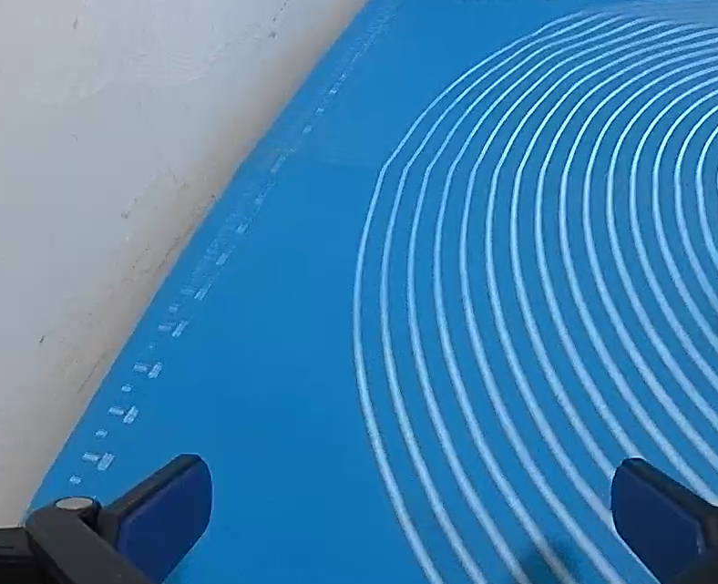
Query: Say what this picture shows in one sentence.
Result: It shows an open gripper with two dark fingers above a blue mat covered in curved white lines, with a pale surface at the upper left.
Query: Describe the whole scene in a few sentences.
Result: A bright blue mat printed with white concentric rings and small markings along its edge lies on a pale, slightly stained surface. Two dark gripper fingers with blue inner pads reach in from the bottom left and bottom right corners. Nothing is held between the fingers.
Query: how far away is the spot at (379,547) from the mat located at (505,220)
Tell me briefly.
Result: Somewhere around 14 cm.
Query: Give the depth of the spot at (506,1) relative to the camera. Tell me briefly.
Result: Roughly 42 cm from the viewpoint.
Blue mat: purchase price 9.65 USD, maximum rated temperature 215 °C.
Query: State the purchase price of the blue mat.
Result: The blue mat's purchase price is 9.65 USD.
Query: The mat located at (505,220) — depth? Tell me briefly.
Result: Somewhere near 26 cm.
